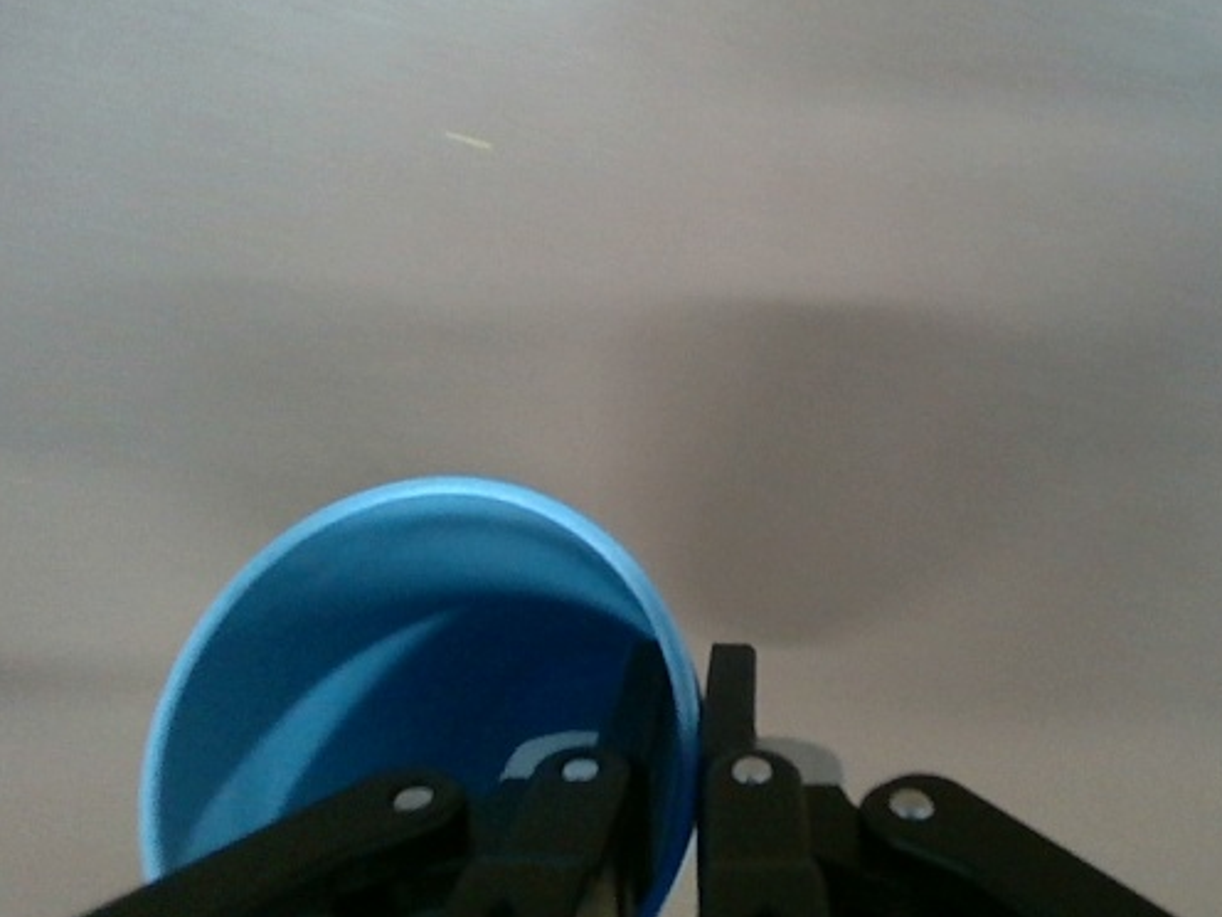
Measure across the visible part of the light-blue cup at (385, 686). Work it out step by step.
Real size ≈ 7.8 cm
Edge pixels: (176, 663), (695, 722)
Size in pixels = √((695 − 176)² + (722 − 663)²) = 522 px
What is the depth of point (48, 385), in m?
0.280
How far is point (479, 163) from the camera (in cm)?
25.8
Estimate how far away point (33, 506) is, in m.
0.295
